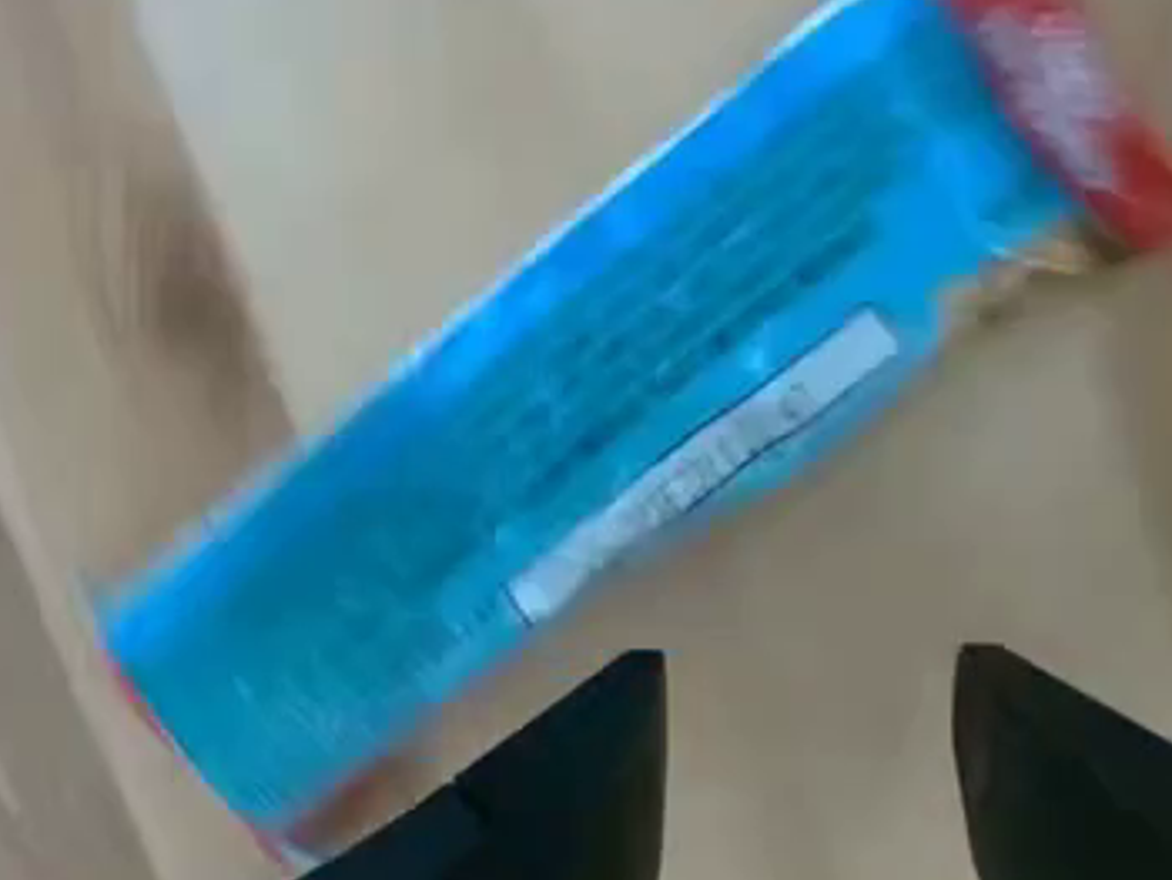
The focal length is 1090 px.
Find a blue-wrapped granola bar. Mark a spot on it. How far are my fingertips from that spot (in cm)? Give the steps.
Where the fingertips would meet: at (818, 703), depth ≈ 11.0 cm
Blue-wrapped granola bar: at (647, 433), depth ≈ 10.3 cm
Ahead = object depth - fingertip depth = 10.3 - 11.0 = -0.7 cm
Right of the fingertips ≈ -1.7 cm
Down from the fingertips ≈ -2.7 cm
Straight-line distance = √(ahead² + right² + down²) = √((-0.7)² + (-1.7)² + (-2.7)²) = 3.3 cm
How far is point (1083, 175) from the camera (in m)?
0.105
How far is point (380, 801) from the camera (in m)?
0.132
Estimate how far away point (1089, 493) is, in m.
0.111
